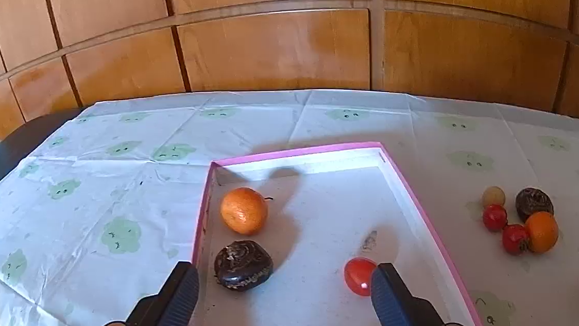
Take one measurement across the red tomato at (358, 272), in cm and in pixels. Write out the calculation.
Physical span ≈ 2.6 cm
Endpoints: (354, 293), (362, 257)
Span in the image = √((362 - 354)² + (293 - 257)²) = 37 px
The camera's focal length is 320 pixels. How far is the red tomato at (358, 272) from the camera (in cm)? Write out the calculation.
Depth = focal length × physical span / span in the image = 320 × 2.6 / 37 = 22.5 cm
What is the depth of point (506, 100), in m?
0.47
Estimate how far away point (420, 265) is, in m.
0.24
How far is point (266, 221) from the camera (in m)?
0.28
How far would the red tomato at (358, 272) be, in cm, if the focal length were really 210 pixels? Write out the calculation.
Depth = focal length × physical span / span in the image = 210 × 2.6 / 37 = 14.8 cm
